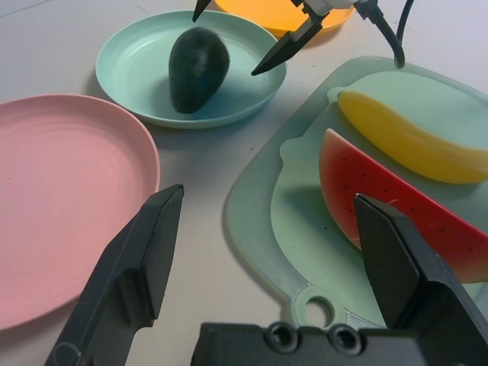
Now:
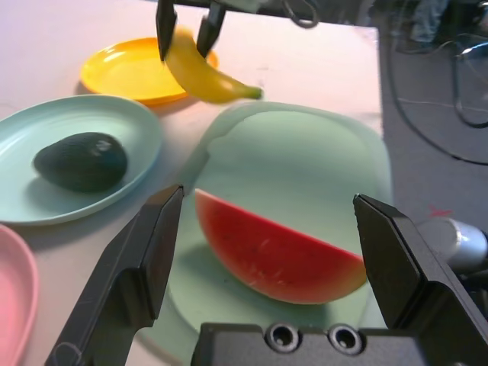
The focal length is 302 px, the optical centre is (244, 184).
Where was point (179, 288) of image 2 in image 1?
[277, 221]
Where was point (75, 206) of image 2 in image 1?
[192, 118]
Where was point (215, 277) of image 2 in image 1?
[314, 222]
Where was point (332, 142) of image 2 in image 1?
[467, 123]
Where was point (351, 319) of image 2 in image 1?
hidden
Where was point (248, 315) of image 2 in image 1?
[341, 267]
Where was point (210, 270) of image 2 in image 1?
[310, 214]
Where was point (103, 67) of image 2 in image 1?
out of view
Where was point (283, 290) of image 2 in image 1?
hidden
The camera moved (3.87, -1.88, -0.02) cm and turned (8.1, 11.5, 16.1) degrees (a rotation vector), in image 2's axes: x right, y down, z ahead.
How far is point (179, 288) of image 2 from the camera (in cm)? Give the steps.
Same point in image 1: (277, 221)
Lens distortion: small
Corrected for the turn = (277, 221) rotated by (-8.1, -11.5, -16.1) degrees = (232, 262)
Shift in x = 232 - 179 = 53 px
Pixels from centre = 232 - 244 = -12 px
Depth = (focal length × move right - pixels from centre × move ahead) / shift = (302 × 3.87 - (-12) × (-0.02)) / 53 = (1168.74 - 0.24) / 53 = 1168.5 / 53 = 22.0 cm
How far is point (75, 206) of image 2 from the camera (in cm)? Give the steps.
Same point in image 1: (192, 118)
Lens distortion: small
Corrected for the turn = (192, 118) rotated by (-8.1, -11.5, -16.1) degrees = (117, 185)
Shift in x = 117 - 75 = 42 px
Pixels from centre = 117 - 244 = -127 px
Depth = (focal length × move right - pixels from centre × move ahead) / shift = (302 × 3.87 - (-127) × (-0.02)) / 42 = (1168.74 - 2.54) / 42 = 1166.2 / 42 = 27.8 cm
